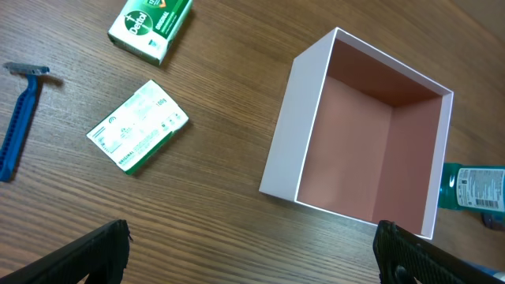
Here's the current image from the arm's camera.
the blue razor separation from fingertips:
27 cm
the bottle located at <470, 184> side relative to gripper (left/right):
right
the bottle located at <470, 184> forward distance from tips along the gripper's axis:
24 cm
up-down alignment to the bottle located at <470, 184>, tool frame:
down 15 cm
